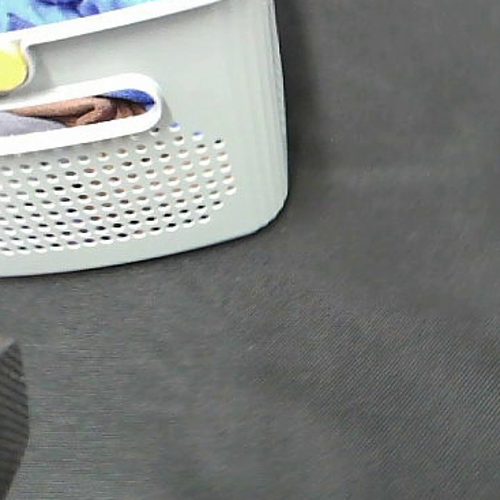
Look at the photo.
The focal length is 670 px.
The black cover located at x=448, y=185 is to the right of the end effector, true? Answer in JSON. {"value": true}
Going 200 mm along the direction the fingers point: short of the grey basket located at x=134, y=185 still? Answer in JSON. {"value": true}
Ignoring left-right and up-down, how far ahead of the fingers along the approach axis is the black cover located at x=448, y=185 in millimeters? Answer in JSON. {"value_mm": 338}
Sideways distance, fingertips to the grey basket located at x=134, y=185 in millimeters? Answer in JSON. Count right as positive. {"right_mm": -88}
